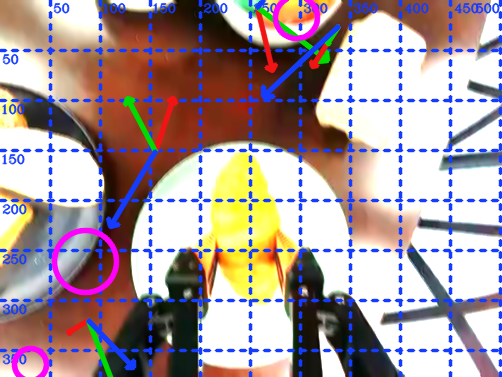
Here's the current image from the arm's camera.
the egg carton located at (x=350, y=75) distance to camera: 25.2cm
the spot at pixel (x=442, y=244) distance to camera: 113.8cm
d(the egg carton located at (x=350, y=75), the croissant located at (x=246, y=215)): 20.4cm
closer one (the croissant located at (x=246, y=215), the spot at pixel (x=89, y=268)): the croissant located at (x=246, y=215)
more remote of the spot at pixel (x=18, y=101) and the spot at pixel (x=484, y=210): the spot at pixel (x=484, y=210)
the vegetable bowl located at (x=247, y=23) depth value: 25.1cm
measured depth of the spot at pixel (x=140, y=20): 28.2cm
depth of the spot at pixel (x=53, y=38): 26.2cm
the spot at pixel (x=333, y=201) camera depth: 28.6cm
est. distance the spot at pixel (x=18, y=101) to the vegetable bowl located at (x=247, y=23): 27.3cm
